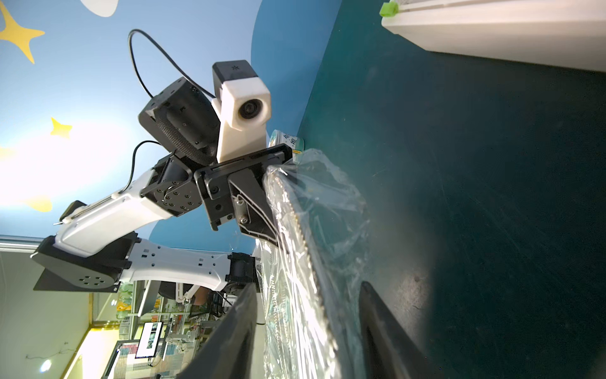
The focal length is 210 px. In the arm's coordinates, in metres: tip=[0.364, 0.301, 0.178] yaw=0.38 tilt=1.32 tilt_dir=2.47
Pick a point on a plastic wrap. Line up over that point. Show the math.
Plastic wrap: at (310, 271)
Going straight down, the gripper lands at: (509, 312)
Gap right in the picture ~ 0.012 m (as if seen from straight overhead; perspective puts the point's pixel left of the landing spot)
Gap up in the picture ~ 0.010 m
Picture right, in the arm's axes = (cos(yaw), sin(yaw)) = (cos(0.38), sin(0.38)) = (0.929, 0.371)
Picture up, in the arm's axes = (-sin(yaw), cos(yaw)) = (-0.371, 0.929)
Move = gap right * picture right + gap up * picture up = 0.012 * (0.929, 0.371) + 0.010 * (-0.371, 0.929) = (0.007, 0.014) m
Target = tip + move = (0.364, 0.301) + (0.007, 0.014) = (0.371, 0.315) m
Distance to move = sqrt(0.007**2 + 0.014**2) = 0.016 m
Lined up to begin with (within 0.02 m)? 0.016 < 0.02, so yes
